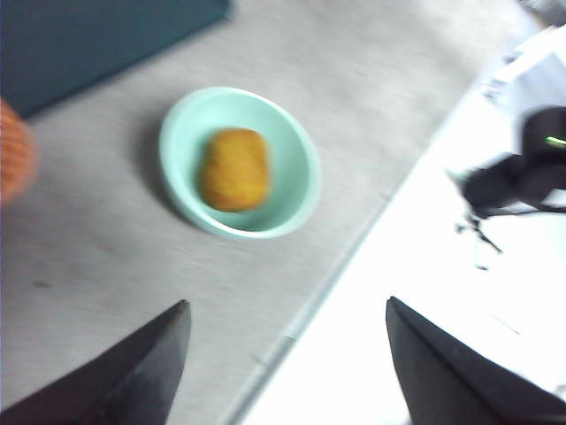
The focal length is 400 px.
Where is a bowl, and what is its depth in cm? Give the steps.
Position in the image: (292, 177)
Opposite edges: (160, 162), (318, 162)
Apparent span = 318 - 160 = 158 px
Actual span: about 12.6 cm
Distance from the camera = focal length * actual span / apparent span = 400 * 12.6 / 158 = 31.9 cm
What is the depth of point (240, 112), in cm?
33.3
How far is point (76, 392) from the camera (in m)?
0.07
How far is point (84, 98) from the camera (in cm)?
31.1
